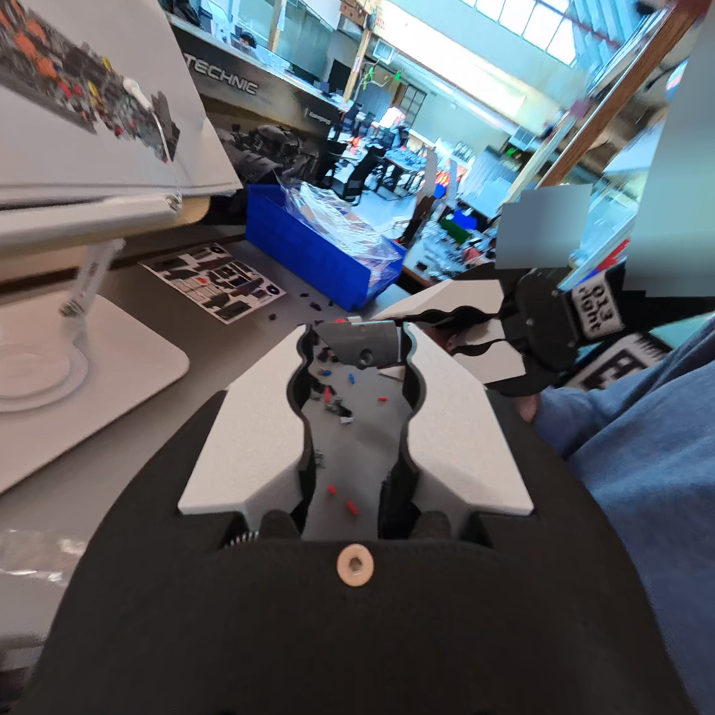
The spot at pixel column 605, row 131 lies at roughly 471.0 centimeters from the camera.
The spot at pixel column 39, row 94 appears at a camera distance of 17.7 centimeters.
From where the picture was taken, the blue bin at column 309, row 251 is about 55.3 centimeters away.
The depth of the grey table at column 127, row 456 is 26.2 centimeters.
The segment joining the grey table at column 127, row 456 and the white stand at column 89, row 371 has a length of 10.1 centimeters.
